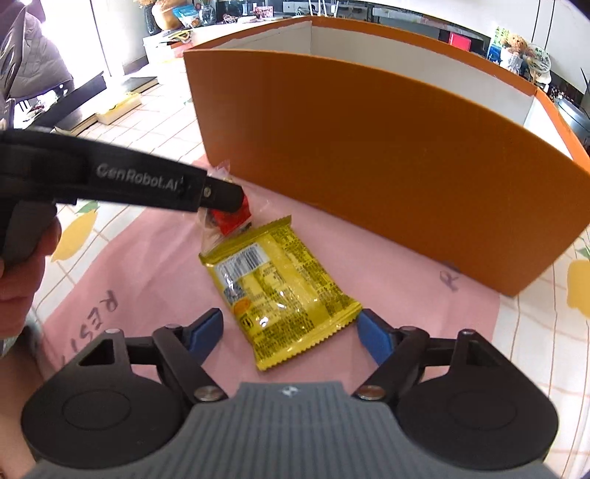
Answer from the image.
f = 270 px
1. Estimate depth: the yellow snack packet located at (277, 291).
About 145mm.
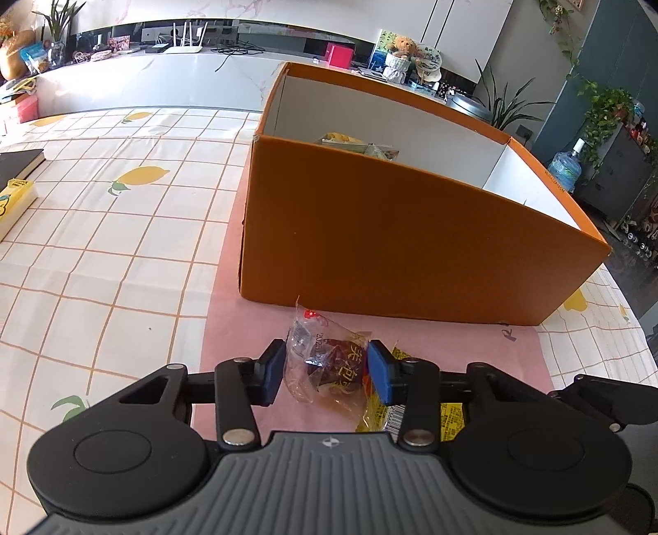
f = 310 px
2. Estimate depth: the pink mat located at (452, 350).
About 217mm.
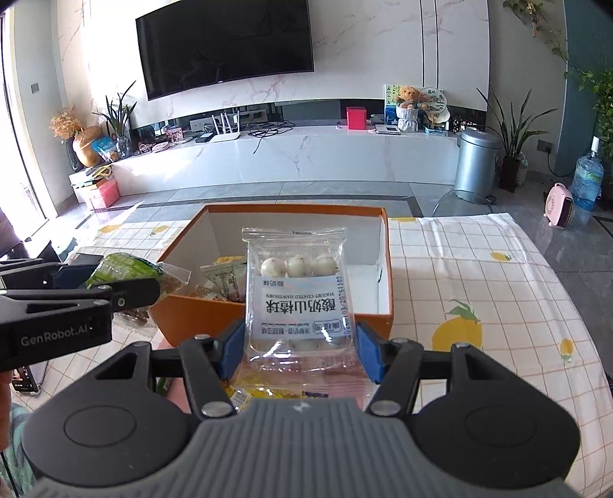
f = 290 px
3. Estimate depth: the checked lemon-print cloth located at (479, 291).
About 410mm.
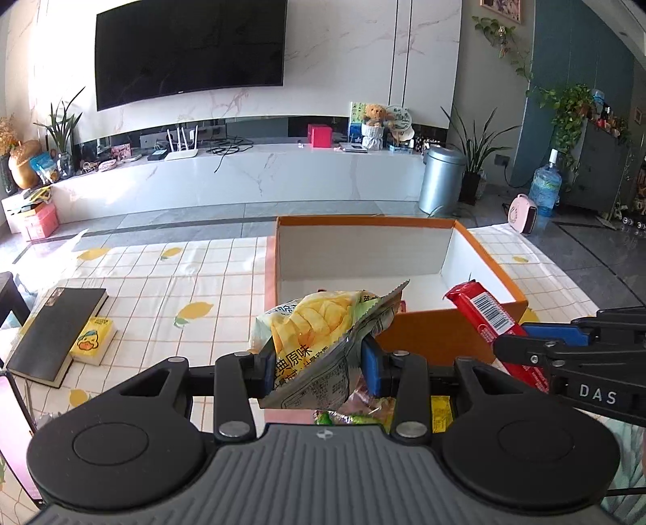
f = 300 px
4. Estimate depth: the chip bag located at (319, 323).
About 135mm.
